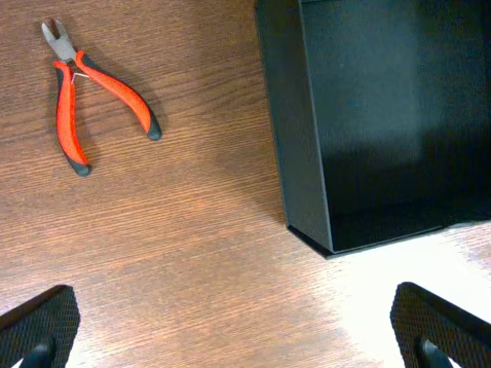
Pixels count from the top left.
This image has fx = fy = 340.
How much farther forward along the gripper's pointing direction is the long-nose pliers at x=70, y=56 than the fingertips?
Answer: 17.9 centimetres
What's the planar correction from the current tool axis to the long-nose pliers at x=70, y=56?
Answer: 11.7 centimetres to the left / 5.0 centimetres up
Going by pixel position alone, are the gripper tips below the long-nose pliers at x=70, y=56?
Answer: yes
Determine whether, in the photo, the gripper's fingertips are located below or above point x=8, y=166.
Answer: below
